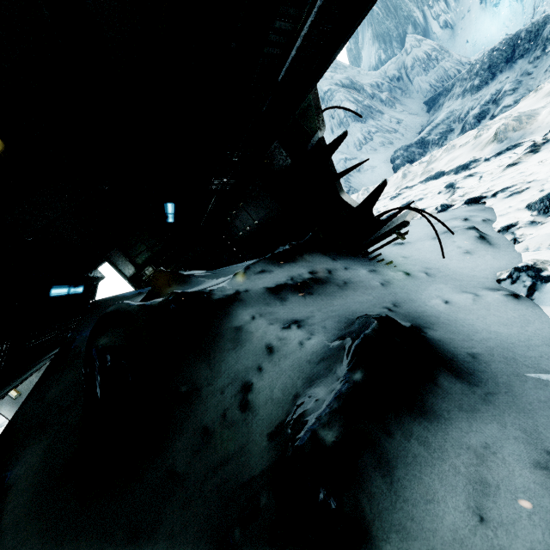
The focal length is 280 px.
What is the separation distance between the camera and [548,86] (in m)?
12.1

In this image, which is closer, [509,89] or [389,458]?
[389,458]

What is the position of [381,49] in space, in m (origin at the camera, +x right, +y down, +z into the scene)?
(14.07, -29.92, 36.47)

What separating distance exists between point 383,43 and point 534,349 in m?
47.6

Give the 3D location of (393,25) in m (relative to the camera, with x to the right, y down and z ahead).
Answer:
(14.81, -31.29, 34.47)

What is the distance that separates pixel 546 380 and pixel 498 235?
2.74m

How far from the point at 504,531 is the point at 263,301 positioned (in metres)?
1.65

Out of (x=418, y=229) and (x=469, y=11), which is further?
(x=469, y=11)

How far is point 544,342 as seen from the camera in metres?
1.90

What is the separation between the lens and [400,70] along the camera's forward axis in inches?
994

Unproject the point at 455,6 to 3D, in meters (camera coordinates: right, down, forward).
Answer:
(19.69, -29.37, 30.08)

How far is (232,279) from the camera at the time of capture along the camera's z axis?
8.05ft

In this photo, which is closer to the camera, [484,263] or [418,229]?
[484,263]

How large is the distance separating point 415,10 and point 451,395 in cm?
4739

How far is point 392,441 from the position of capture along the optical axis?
41.5 inches

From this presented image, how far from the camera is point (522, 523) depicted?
0.85 m

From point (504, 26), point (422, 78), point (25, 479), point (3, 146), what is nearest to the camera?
point (3, 146)

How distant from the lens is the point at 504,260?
305 centimetres

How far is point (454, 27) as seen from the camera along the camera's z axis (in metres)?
30.3

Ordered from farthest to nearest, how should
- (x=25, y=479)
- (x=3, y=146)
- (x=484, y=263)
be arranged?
(x=484, y=263) > (x=25, y=479) > (x=3, y=146)

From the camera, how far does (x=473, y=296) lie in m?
2.43

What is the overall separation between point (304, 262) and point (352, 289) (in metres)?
0.56

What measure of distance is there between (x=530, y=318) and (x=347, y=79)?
93.6ft
